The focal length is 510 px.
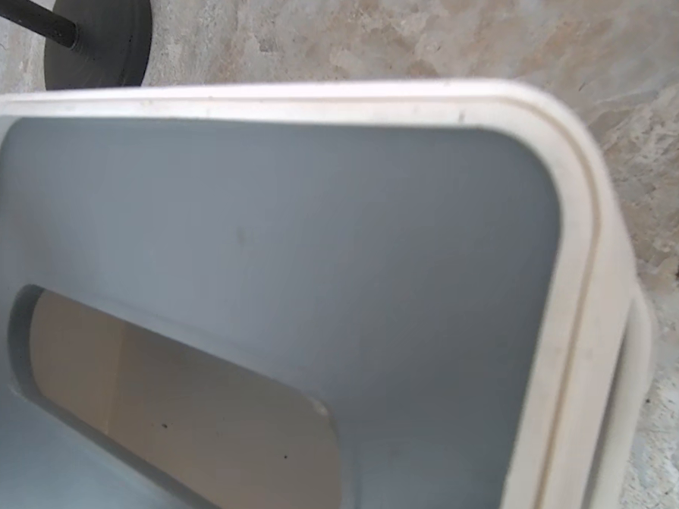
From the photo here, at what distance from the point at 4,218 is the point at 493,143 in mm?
144

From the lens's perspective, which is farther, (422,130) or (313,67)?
(313,67)

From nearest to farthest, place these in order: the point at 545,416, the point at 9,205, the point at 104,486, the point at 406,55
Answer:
the point at 545,416 < the point at 104,486 < the point at 9,205 < the point at 406,55

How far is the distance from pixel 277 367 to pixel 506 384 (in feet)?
0.137

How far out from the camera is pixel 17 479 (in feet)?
0.463

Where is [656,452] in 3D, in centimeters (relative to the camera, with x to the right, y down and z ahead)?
(11.7, 6.9, 18.1)

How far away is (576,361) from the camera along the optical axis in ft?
0.224

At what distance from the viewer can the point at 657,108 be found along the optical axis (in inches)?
7.74

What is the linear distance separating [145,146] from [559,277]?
94 millimetres

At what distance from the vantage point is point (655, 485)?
17.9 centimetres

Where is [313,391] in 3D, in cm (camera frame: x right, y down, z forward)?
(-0.5, 2.3, 8.8)

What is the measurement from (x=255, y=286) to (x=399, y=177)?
0.034 metres

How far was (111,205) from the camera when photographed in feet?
0.413

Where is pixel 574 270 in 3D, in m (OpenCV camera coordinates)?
(0.032, 0.003, 0.069)

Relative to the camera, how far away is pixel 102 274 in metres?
0.126

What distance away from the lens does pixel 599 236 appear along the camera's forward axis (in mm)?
69

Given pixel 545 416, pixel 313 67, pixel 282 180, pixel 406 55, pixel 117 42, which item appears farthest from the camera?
pixel 117 42

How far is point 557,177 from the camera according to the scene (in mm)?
72

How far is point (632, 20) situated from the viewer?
0.206 m

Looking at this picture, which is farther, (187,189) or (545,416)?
(187,189)

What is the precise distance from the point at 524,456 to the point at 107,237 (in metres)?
0.105

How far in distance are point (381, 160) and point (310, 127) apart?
0.62 inches
